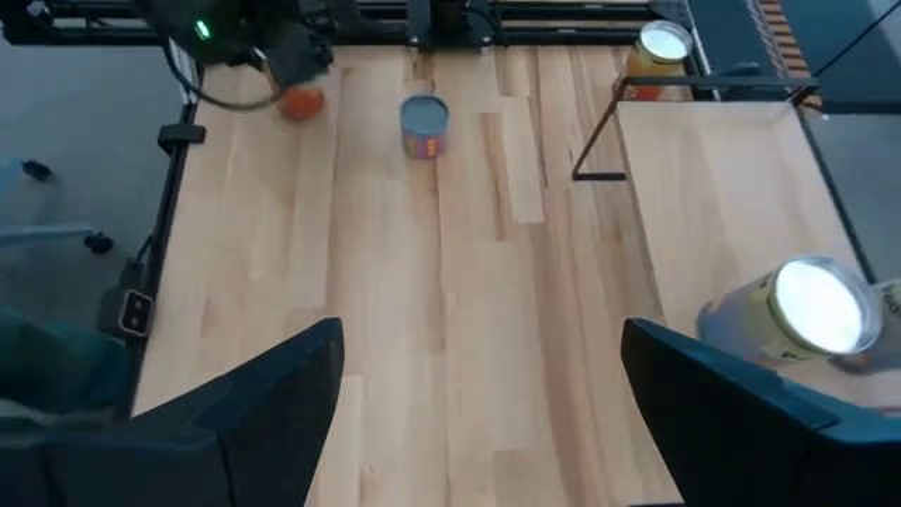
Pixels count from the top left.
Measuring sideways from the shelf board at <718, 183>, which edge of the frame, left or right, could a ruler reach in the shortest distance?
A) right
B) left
A)
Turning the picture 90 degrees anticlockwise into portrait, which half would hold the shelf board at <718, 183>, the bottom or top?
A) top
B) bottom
A)
